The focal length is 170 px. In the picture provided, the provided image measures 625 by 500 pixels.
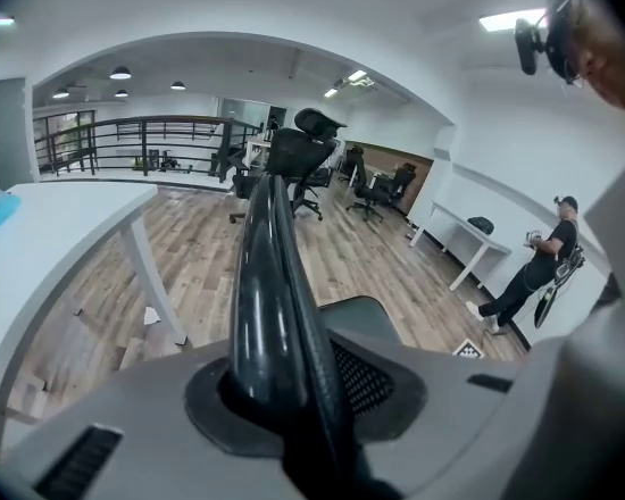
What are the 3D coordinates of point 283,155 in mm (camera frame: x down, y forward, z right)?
(-606, 997, -179)

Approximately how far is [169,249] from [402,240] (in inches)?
118.36

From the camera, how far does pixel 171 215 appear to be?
148.0 centimetres

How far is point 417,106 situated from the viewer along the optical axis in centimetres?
307.3

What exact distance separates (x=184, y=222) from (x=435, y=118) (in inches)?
190.44

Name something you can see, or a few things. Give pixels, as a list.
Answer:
- backrest (264, 293)
- dark railing (127, 128)

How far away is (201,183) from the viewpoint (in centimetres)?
216.5

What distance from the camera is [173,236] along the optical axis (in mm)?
1253

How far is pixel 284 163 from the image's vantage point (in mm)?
1057

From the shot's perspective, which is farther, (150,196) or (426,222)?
(426,222)

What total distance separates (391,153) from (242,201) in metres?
4.146

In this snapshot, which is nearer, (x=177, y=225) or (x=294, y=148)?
(x=294, y=148)

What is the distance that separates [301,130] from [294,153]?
16.2 centimetres

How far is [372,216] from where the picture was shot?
313.9 centimetres

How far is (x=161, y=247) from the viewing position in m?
1.122

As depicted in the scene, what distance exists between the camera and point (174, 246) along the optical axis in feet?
3.871

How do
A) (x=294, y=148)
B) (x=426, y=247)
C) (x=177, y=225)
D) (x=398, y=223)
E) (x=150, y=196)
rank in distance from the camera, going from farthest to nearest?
1. (x=398, y=223)
2. (x=426, y=247)
3. (x=177, y=225)
4. (x=294, y=148)
5. (x=150, y=196)

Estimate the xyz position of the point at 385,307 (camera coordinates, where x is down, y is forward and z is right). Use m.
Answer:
(0.463, 1.308, 0.593)
